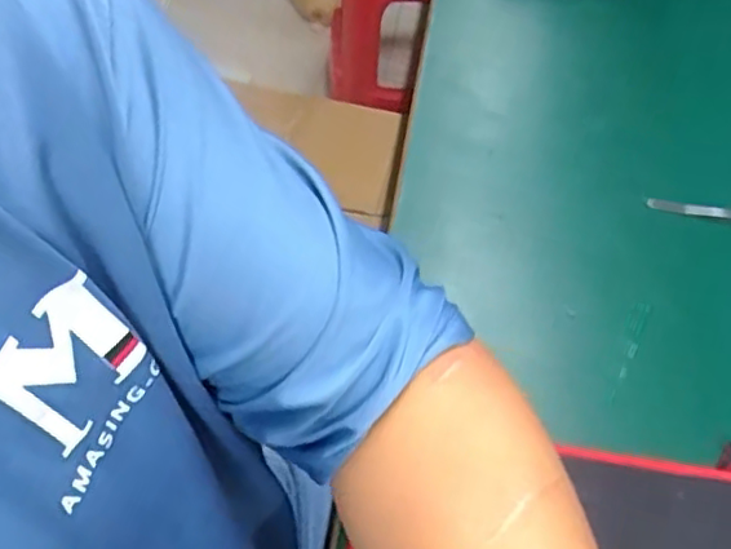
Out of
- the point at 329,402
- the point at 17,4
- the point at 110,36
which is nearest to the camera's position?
the point at 17,4

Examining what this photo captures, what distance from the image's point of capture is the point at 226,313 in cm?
27.1

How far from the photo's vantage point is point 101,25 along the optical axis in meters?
0.221

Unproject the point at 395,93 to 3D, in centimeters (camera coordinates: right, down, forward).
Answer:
(5.4, -32.0, 126.7)

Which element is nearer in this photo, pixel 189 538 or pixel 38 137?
pixel 38 137

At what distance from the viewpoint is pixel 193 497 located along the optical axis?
0.991 feet

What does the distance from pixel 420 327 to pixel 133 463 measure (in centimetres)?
12.4

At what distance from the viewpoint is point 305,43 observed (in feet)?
5.213

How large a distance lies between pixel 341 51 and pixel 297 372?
1122 millimetres

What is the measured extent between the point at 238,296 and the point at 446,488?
10.6 centimetres

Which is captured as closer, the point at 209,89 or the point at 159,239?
the point at 159,239

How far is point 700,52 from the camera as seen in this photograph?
669 mm

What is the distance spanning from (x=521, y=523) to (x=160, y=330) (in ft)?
0.472

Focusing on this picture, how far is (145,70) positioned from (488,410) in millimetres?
181

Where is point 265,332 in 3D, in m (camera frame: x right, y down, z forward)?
(-0.038, 0.022, 0.279)

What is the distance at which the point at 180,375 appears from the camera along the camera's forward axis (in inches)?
10.85

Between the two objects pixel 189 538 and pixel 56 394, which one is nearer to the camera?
pixel 56 394

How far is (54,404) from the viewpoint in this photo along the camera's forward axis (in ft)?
0.751

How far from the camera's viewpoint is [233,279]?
26.8cm

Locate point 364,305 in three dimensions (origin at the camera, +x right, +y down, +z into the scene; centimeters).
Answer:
(0.0, 1.3, 30.1)

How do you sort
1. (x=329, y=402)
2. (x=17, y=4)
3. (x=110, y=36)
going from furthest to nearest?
(x=329, y=402) → (x=110, y=36) → (x=17, y=4)

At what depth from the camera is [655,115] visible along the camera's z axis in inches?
26.62

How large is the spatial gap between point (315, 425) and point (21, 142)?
0.160 meters
